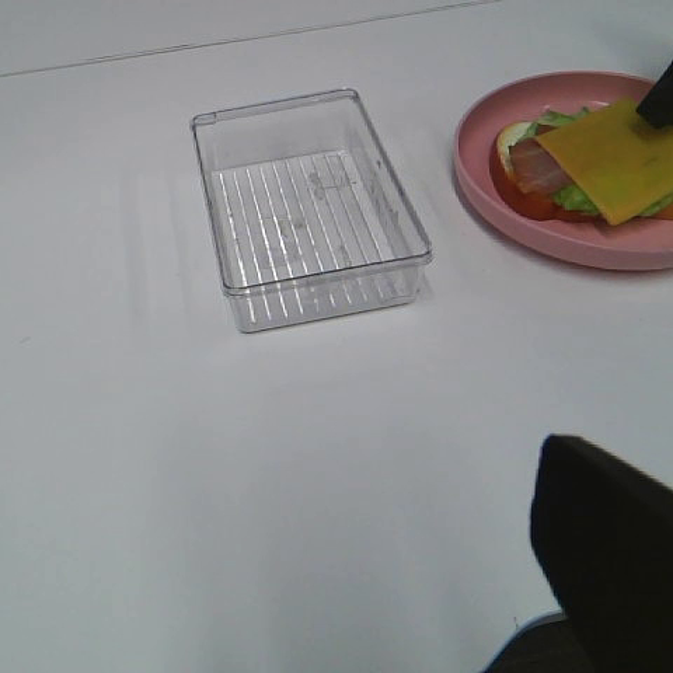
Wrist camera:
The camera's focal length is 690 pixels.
### On which side, left or right, of the fingers is the bacon @ x=540, y=174? Tell me briefly.
Right, as far as I can tell.

### How close are the fingertips to the pink plate @ x=642, y=244, distance-wise? Round it. Tell me briefly.
About 0.45 meters.

### How far is the bacon @ x=540, y=174 in front of your fingers, counting only the gripper's forward direction? Round it. Answer in a sentence.
It's 0.39 meters.

